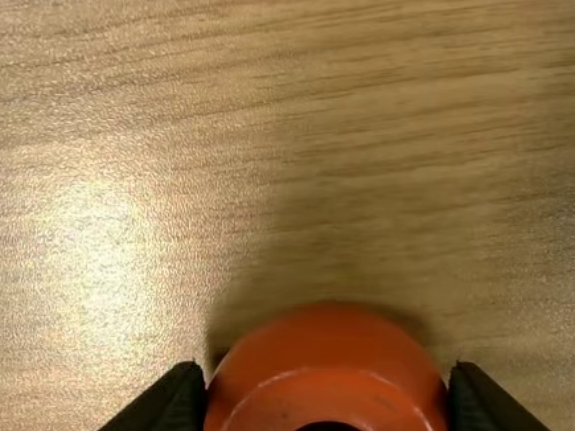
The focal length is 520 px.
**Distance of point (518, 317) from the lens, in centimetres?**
9.4 cm

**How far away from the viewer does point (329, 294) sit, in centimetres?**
9.5 cm

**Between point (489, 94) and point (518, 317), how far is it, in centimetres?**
4.2 cm

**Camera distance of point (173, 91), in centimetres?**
8.6 cm

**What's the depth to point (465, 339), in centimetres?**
9.6 cm

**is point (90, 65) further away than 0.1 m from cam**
nope

